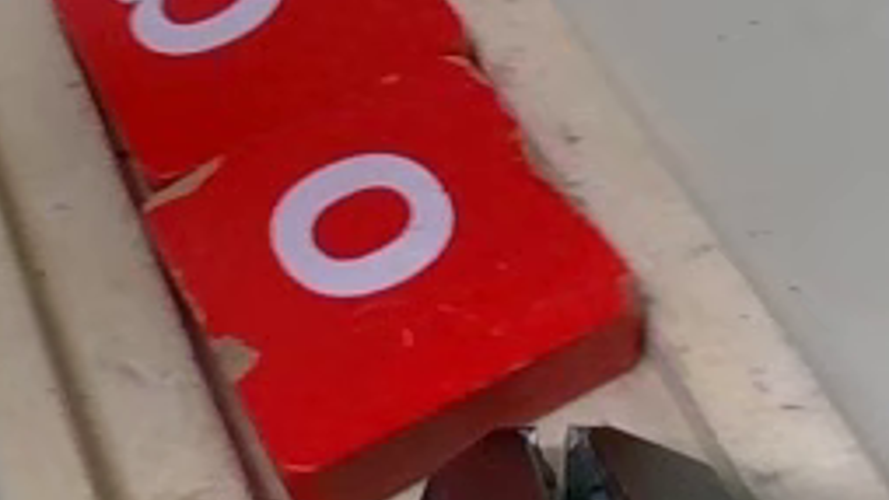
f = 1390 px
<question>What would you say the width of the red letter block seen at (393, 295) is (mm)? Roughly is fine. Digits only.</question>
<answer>29</answer>
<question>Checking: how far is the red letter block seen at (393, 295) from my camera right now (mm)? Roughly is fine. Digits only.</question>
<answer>105</answer>
